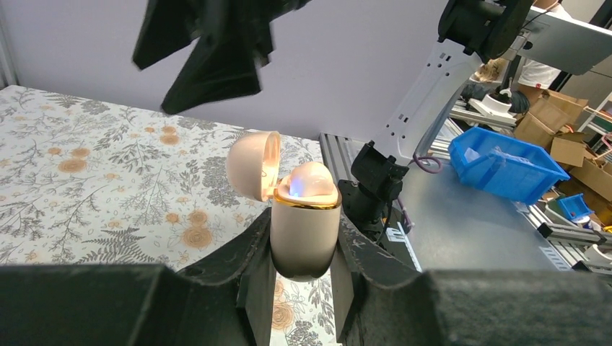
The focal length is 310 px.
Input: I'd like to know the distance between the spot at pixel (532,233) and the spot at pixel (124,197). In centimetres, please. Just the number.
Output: 86.3
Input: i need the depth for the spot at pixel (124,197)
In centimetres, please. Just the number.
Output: 50.2
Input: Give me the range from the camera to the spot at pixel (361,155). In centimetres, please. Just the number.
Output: 53.4
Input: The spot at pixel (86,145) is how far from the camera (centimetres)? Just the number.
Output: 58.1
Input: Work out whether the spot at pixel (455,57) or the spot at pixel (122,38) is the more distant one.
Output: spot at pixel (122,38)
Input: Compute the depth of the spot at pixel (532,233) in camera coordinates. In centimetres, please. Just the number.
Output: 72.2
